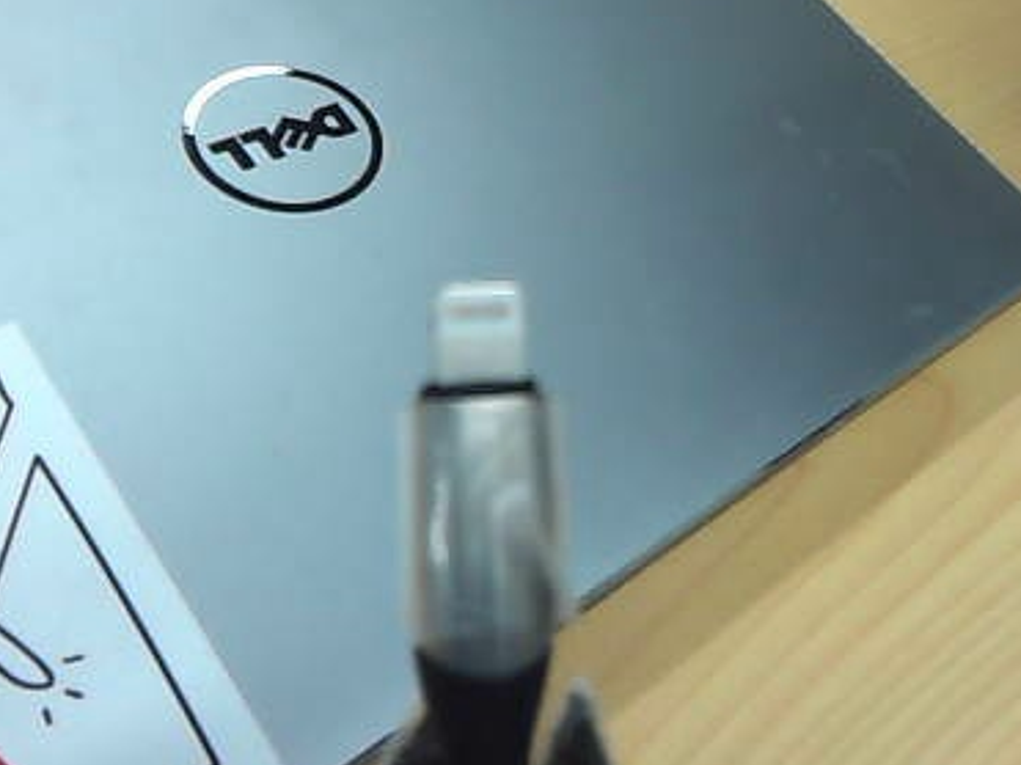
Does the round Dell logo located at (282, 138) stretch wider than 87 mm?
No.
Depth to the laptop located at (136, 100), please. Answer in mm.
256 mm.
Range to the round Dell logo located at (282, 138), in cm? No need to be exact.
26 cm.
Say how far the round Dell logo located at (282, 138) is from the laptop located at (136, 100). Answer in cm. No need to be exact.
3 cm.
